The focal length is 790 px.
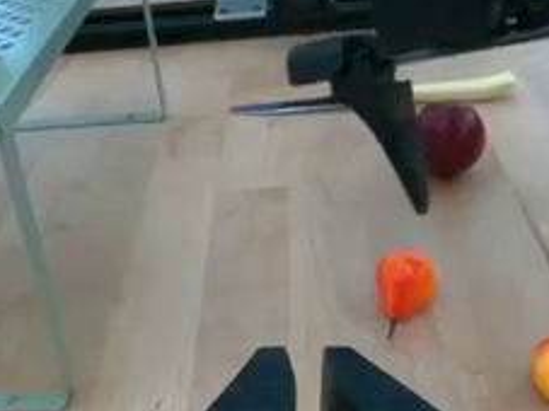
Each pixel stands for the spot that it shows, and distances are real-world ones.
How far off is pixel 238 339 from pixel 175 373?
0.122ft

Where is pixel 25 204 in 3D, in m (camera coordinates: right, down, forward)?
(-0.103, 0.000, 0.317)

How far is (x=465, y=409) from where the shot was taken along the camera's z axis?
343mm

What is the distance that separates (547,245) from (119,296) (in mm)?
239

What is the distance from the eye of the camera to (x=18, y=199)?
1.035 ft

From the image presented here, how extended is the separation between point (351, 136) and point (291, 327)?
0.689ft

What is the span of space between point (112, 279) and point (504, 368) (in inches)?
8.57

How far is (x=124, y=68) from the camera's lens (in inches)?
28.20

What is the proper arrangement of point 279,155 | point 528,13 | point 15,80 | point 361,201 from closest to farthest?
point 15,80
point 528,13
point 361,201
point 279,155

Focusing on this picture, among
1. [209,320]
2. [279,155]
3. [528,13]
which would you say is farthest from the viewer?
[279,155]

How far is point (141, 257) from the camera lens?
46.1 cm

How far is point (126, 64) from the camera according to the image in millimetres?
727

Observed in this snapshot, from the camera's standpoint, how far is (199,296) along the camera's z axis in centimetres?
42.7

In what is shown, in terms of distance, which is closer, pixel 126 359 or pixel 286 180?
pixel 126 359

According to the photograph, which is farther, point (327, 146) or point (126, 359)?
point (327, 146)

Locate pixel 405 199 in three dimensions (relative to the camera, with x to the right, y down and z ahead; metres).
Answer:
(0.080, -0.003, 0.494)

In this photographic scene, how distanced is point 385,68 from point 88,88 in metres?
0.367

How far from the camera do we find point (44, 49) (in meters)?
0.343

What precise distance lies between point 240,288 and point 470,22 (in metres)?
0.184

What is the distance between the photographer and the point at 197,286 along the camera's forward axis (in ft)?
1.422

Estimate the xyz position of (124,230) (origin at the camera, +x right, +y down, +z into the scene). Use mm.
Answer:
(-95, 16, 488)

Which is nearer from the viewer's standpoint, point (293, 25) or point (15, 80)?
point (15, 80)

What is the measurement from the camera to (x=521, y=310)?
1.299ft
